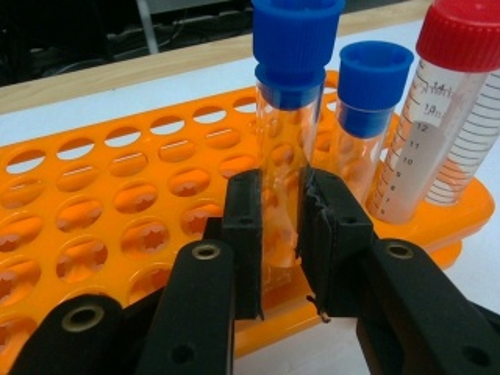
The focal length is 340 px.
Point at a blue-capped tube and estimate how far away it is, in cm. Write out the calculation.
Pixel: (375, 61)
Edges: (339, 175), (381, 42)
Size in pixels = √((381 - 339)² + (175 - 42)²) = 139 px
True size ≈ 3.3 cm
Depth = focal length × true size / size in pixels = 340 × 3.3 / 139 = 8.1 cm
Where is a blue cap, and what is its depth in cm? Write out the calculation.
Pixel: (294, 27)
Edges: (255, 54), (330, 54)
Size in pixels = 330 - 255 = 75 px
True size ≈ 1.2 cm
Depth = focal length × true size / size in pixels = 340 × 1.2 / 75 = 5.4 cm
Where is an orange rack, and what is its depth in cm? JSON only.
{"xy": [63, 214], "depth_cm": 13.7}
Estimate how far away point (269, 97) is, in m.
0.061
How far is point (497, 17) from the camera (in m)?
0.073
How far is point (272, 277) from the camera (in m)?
0.096
